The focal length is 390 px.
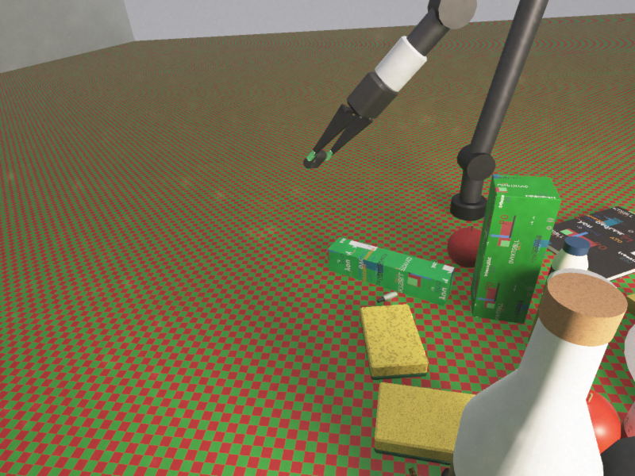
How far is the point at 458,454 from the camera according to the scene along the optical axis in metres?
0.25

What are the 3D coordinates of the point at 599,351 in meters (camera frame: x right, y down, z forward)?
(0.124, 0.050, 0.173)

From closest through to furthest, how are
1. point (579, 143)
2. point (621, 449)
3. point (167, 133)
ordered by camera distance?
point (621, 449)
point (579, 143)
point (167, 133)

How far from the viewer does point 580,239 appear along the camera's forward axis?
0.54 m

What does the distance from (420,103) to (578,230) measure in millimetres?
1002

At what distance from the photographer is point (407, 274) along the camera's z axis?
0.61 meters

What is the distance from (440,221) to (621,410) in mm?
440

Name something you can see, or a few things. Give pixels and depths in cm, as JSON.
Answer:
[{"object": "box", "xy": [391, 270], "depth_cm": 61.8}, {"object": "book", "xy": [604, 239], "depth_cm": 70.2}, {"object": "sponge", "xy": [418, 422], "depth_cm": 41.9}]

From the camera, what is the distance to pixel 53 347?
0.58 metres

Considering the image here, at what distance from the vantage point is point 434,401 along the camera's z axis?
43.8cm

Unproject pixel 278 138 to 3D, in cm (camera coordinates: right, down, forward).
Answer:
(-13.2, -33.4, 132.4)

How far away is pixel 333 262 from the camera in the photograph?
67.6 cm

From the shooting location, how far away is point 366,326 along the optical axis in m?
0.54

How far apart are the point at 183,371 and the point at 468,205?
0.60 m

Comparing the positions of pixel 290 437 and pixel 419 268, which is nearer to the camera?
pixel 290 437

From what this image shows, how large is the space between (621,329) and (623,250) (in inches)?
7.83

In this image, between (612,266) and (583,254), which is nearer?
(583,254)

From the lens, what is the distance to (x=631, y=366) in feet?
1.52
